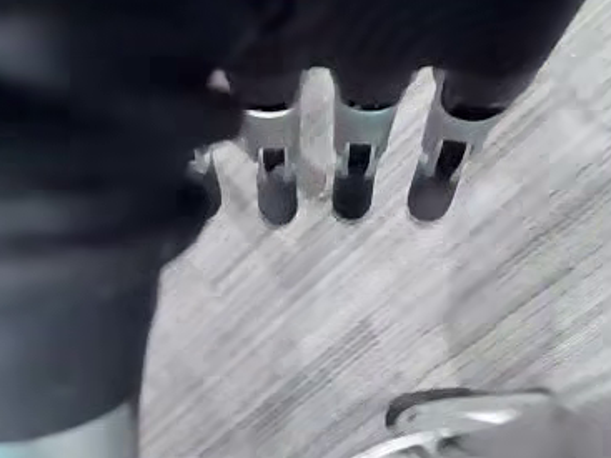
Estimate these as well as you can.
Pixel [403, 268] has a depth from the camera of 0.60 m.
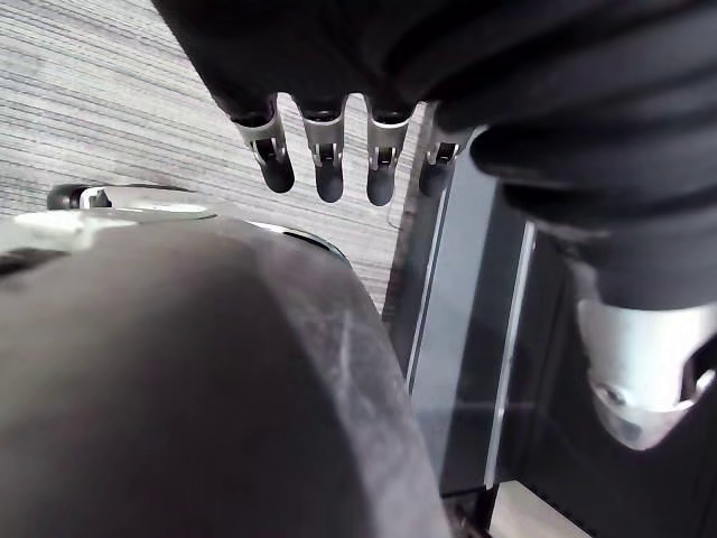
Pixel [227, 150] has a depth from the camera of 0.54 m.
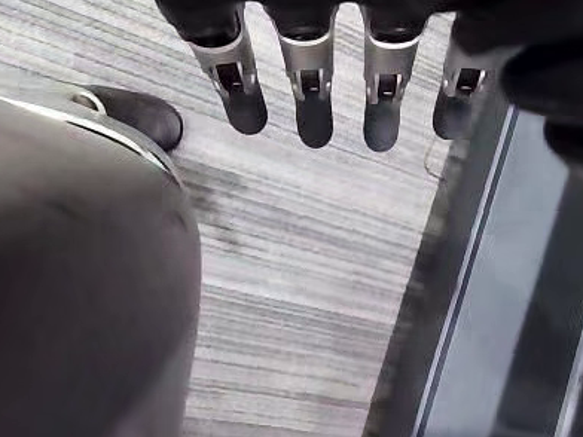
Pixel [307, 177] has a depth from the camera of 0.61 m.
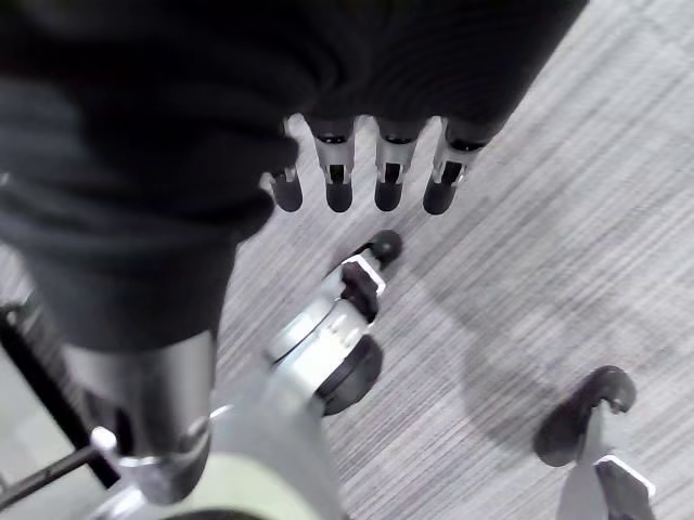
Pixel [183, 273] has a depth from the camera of 0.07 m.
